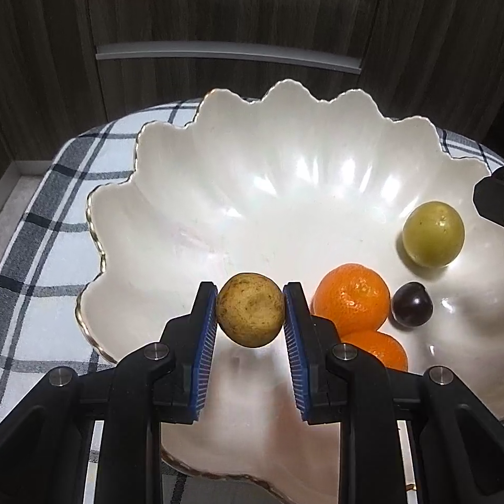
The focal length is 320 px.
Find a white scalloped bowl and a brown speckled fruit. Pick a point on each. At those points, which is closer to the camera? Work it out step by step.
White scalloped bowl: at (233, 189), depth ≈ 23.5 cm
Brown speckled fruit: at (249, 317), depth ≈ 10.2 cm
Compare the depths: 10.2 < 23.5
Closer to the camera: brown speckled fruit
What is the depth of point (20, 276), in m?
0.178
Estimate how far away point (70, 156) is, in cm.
25.6
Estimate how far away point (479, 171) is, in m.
0.205
